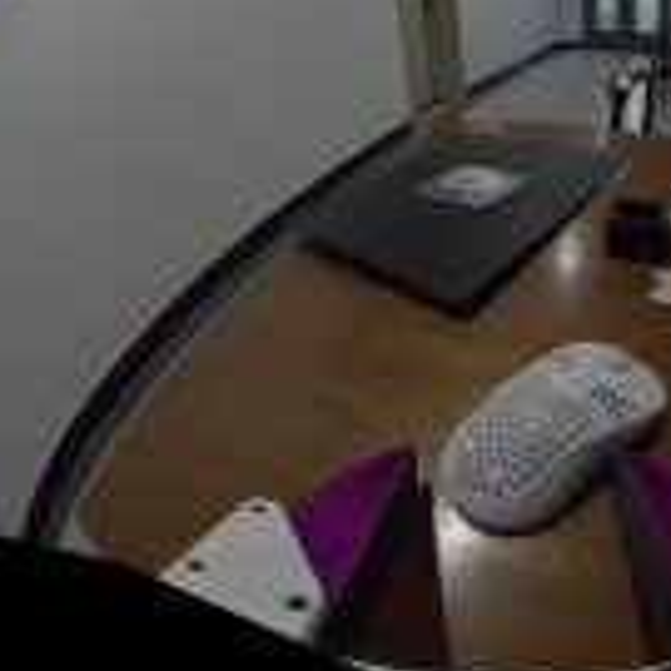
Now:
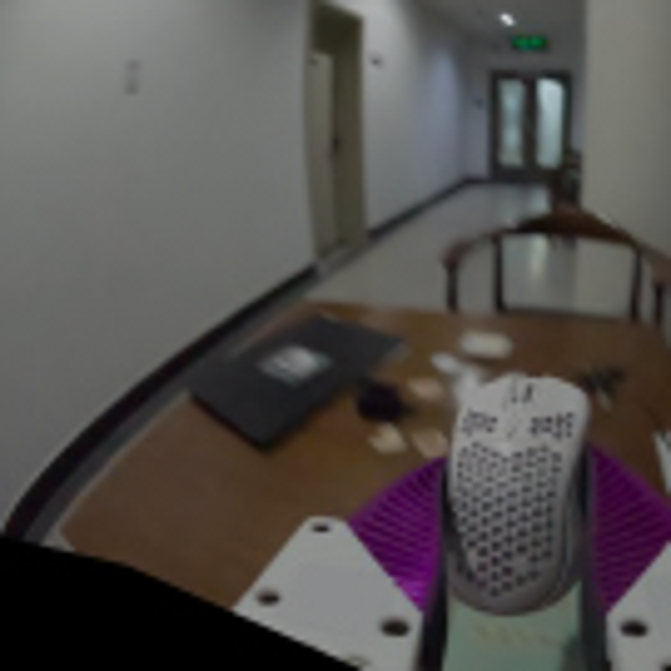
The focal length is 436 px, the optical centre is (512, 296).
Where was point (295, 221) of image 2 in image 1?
[389, 79]
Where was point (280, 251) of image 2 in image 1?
[373, 110]
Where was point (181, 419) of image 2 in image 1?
[288, 280]
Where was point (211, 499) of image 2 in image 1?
[366, 421]
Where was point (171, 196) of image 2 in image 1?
[248, 59]
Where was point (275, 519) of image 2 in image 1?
hidden
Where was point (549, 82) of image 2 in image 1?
out of view
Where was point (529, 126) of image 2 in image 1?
out of view
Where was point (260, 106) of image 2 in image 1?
out of view
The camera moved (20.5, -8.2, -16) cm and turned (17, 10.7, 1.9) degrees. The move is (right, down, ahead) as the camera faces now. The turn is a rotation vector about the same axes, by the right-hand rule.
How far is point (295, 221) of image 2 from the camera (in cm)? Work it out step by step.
Same point in image 1: (389, 79)
Lens distortion: too large to triangulate
Depth: about 276.0 cm
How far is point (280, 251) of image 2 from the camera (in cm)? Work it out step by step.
Same point in image 1: (373, 110)
Lens distortion: too large to triangulate
Depth: about 262.9 cm
